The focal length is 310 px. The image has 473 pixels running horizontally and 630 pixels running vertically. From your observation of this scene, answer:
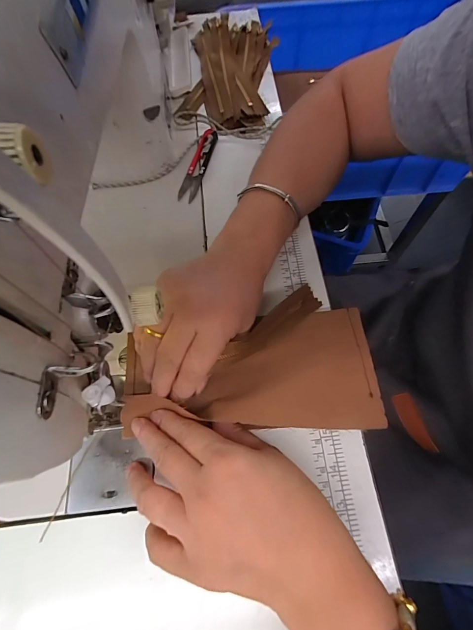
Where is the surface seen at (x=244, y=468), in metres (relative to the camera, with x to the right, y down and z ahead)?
(0.005, 0.092, 0.185)

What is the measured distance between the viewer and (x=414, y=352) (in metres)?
0.39

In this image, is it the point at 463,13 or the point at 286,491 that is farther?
the point at 463,13

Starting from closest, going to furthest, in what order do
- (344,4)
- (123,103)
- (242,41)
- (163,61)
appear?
(123,103) < (163,61) < (242,41) < (344,4)

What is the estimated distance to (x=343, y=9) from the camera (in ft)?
2.11

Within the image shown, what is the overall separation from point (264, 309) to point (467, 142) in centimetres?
21.0

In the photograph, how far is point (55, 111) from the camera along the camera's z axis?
0.13 meters

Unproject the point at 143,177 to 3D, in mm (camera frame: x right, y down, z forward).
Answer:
(-106, -157, 362)

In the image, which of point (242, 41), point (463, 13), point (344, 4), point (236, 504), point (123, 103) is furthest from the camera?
point (344, 4)

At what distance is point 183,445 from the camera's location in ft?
0.69

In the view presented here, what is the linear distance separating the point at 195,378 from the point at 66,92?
17.7 centimetres

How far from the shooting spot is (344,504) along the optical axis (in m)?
0.23

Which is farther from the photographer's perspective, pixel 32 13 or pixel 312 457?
pixel 312 457

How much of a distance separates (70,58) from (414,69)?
0.834 feet

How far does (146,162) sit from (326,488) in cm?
36.1

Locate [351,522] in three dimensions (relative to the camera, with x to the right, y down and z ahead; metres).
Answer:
(0.084, 0.152, 0.222)

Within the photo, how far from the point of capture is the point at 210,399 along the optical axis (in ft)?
0.85

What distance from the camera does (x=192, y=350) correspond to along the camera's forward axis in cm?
22.5

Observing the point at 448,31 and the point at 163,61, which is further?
the point at 163,61

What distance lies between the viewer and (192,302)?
22.5cm

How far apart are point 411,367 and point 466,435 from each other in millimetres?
117

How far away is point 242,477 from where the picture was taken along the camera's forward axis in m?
0.18

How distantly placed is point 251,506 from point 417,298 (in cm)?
35.9
